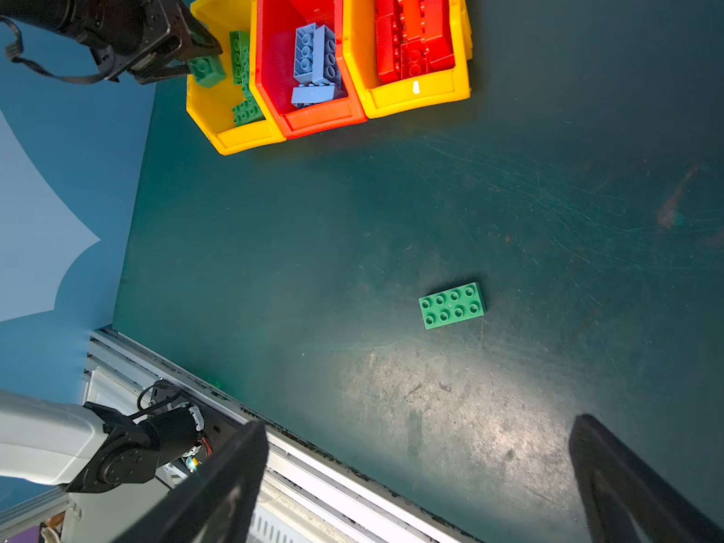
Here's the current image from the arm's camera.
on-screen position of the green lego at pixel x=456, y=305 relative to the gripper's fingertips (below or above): above
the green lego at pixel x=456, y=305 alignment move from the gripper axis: right: 5.5 cm; down: 9.4 cm
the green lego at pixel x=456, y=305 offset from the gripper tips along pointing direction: 20.5 cm
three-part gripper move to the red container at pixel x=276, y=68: left: 15.2 cm; up: 11.1 cm; forward: 38.0 cm
